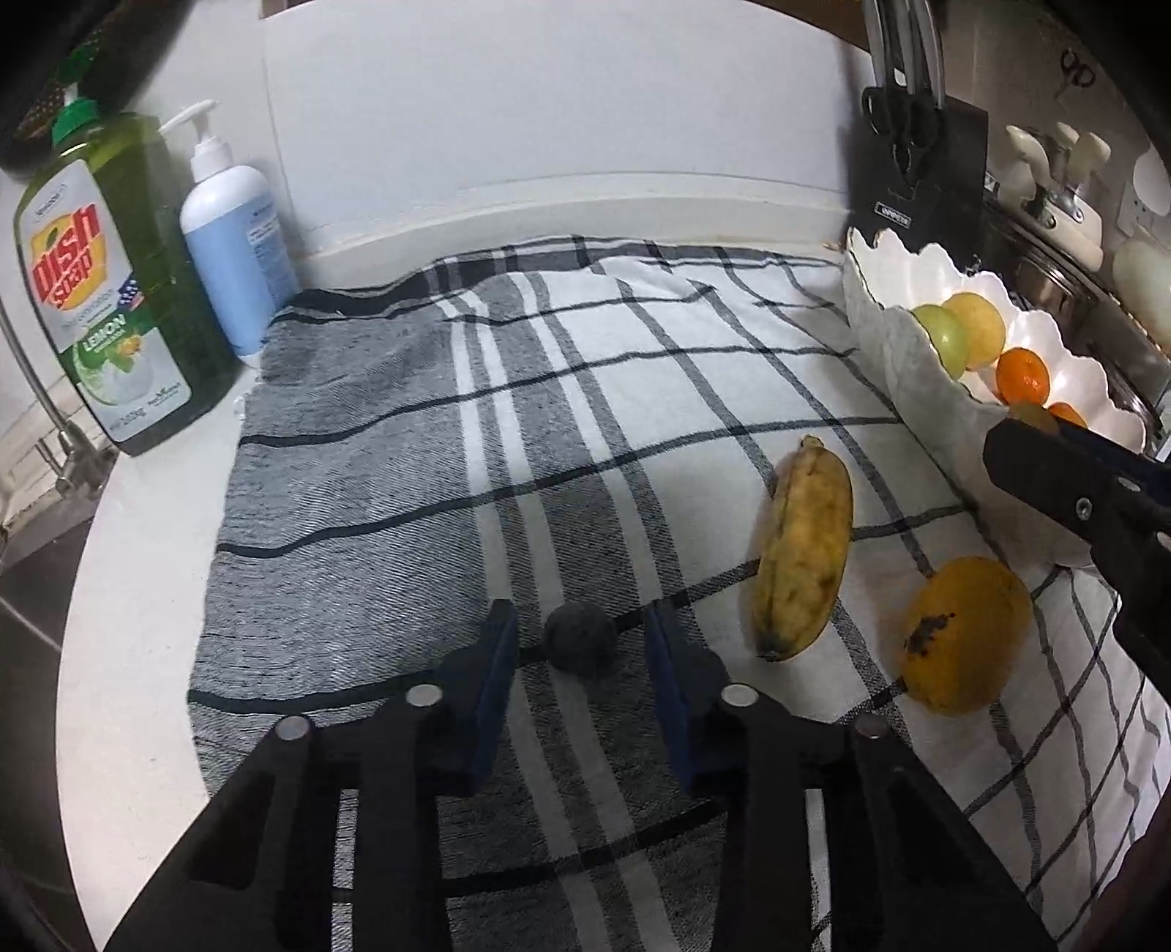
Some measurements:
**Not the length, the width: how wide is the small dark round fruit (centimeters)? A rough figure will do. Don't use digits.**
Two centimetres

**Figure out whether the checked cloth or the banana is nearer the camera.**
The banana

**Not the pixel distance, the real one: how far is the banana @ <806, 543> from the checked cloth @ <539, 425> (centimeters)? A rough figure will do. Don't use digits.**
Twelve centimetres

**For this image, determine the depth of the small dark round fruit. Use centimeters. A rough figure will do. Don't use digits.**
Twelve centimetres

